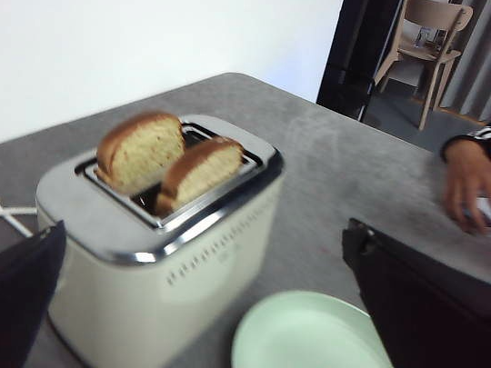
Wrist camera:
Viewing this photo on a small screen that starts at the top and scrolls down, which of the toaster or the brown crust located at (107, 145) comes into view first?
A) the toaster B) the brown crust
B)

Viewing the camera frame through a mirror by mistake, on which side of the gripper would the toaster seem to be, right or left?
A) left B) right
B)

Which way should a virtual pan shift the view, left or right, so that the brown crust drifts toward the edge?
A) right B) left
A)

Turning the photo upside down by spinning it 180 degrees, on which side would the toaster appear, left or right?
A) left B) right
B)

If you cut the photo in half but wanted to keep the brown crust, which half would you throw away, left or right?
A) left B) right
B)

